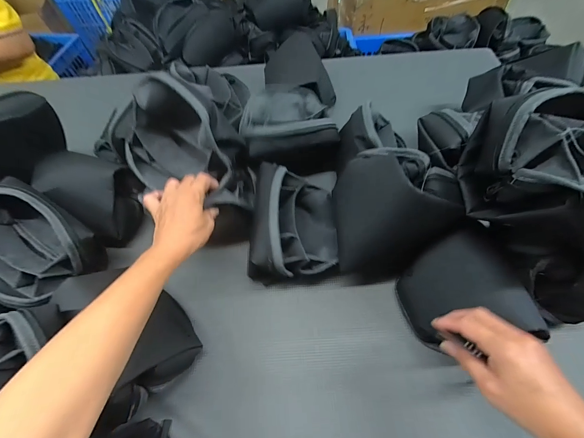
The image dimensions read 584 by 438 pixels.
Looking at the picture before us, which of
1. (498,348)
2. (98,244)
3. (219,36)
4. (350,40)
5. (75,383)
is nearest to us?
(75,383)

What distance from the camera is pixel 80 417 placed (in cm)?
19.0

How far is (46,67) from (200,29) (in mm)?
658

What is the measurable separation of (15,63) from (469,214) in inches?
53.61

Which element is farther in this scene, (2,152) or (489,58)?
(489,58)

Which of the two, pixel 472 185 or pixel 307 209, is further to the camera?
pixel 307 209

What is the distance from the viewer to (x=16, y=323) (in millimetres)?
278

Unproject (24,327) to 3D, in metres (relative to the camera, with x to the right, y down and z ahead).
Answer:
(-0.258, 0.105, 0.275)

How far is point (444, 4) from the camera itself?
1.480 meters

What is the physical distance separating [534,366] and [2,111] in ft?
2.278

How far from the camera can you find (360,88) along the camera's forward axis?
3.361 feet

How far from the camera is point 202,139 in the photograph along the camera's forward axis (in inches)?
14.26

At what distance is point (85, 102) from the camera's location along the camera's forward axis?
103.2 centimetres

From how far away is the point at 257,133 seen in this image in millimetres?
440

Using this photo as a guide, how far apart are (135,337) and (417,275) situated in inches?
12.96

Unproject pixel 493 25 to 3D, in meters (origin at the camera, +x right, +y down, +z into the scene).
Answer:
(0.768, -0.733, 1.094)

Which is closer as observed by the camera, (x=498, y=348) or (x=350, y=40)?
(x=498, y=348)

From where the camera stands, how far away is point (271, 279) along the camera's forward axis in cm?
44.1

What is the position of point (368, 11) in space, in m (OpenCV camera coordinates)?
(0.382, -1.037, 1.445)

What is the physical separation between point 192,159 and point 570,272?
52.3 cm

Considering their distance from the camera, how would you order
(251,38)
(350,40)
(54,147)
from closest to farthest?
1. (54,147)
2. (251,38)
3. (350,40)

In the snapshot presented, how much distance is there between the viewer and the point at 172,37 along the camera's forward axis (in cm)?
82.5

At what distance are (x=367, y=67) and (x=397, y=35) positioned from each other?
0.675 metres
